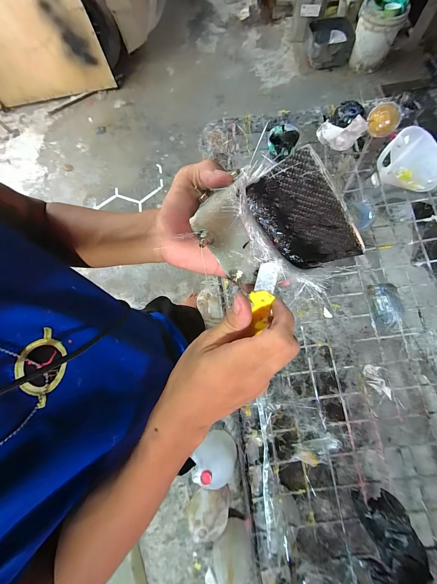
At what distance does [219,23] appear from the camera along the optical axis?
1987 millimetres

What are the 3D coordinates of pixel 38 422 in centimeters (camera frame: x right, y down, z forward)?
(-14.8, 10.8, 23.0)

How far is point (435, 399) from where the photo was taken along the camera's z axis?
53.0cm

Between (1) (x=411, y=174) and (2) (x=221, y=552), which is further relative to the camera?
(2) (x=221, y=552)

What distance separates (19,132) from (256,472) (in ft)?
7.861

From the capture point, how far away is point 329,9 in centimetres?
180.0

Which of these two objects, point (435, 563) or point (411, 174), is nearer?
point (435, 563)

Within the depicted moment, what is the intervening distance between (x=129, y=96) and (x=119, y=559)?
2.380 metres

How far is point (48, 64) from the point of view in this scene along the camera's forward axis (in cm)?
167.6

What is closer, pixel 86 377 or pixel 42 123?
pixel 86 377

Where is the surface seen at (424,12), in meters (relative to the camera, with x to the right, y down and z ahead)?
(1.330, -1.787, 1.454)

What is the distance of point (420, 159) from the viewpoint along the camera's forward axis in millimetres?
587

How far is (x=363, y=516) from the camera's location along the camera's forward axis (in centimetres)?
49.8

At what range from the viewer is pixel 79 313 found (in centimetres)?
28.7

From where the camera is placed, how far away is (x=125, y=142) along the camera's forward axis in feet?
5.927

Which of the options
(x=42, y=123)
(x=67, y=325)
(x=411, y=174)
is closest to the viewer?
(x=67, y=325)

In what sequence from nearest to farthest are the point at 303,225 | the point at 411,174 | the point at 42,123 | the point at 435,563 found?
the point at 303,225, the point at 435,563, the point at 411,174, the point at 42,123

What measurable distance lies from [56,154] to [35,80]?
1.687 ft

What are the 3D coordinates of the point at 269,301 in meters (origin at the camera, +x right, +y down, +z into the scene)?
(0.049, 0.008, 0.231)

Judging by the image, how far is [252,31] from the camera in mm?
1855

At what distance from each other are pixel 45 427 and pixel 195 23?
9.395 ft

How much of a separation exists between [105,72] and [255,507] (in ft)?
8.047

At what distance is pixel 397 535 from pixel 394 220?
68.0cm
